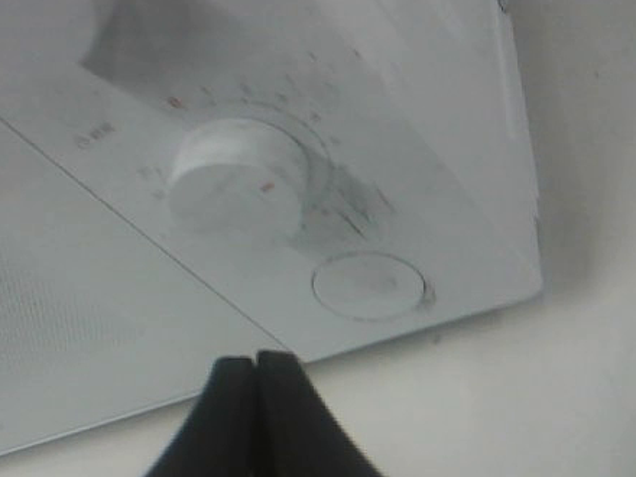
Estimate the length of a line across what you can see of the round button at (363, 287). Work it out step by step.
Real size ≈ 3.6 cm
Opposite edges: (314, 293), (423, 280)
Size in pixels = sqrt((423 - 314)^2 + (293 - 280)^2) = 110 px
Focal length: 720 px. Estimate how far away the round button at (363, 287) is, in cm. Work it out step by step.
Distance from the camera = focal length * real size / size in pixels = 720 * 3.6 / 110 = 23.6 cm
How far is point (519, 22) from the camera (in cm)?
37.6
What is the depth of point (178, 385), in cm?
30.1
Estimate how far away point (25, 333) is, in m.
0.285
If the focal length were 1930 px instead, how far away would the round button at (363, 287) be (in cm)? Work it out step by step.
Distance from the camera = focal length * real size / size in pixels = 1930 * 3.6 / 110 = 63.2 cm
